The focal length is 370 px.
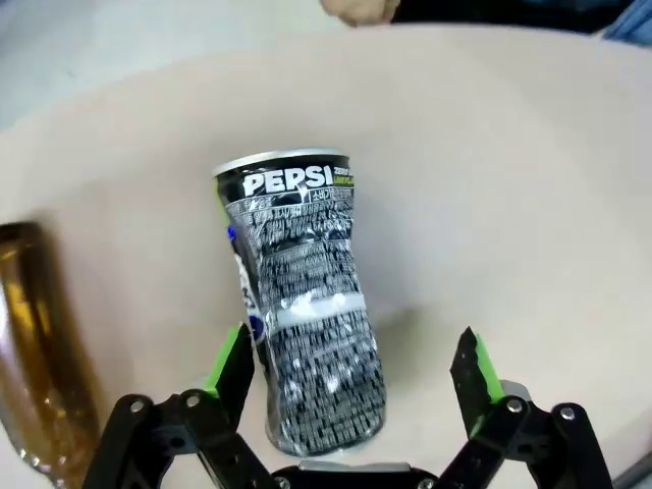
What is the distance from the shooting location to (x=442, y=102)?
160 mm

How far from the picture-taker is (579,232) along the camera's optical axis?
0.565 feet

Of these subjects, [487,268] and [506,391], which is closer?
[506,391]

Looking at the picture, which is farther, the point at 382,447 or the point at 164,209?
the point at 382,447

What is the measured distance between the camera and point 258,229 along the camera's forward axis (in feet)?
0.368

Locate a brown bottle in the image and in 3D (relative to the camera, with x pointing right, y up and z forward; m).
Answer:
[36,347], at (-0.134, -0.045, 0.129)

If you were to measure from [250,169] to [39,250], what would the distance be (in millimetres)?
128

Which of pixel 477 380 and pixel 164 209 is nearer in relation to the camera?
pixel 477 380

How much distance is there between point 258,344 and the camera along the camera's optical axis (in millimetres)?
127

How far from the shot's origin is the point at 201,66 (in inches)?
5.89

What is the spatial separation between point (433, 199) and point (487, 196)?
2.9 centimetres

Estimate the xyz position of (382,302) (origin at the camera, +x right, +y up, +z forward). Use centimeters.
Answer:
(2.6, -2.4, 16.7)

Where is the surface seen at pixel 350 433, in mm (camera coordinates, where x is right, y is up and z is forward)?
(9, -66, 122)

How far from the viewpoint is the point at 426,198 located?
163mm

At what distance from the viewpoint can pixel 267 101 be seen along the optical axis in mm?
154

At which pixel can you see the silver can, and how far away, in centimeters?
[307, 337], 12.0 centimeters

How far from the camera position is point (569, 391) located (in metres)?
0.184

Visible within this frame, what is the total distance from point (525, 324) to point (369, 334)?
10.1 cm

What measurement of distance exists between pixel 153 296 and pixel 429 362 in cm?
13.7
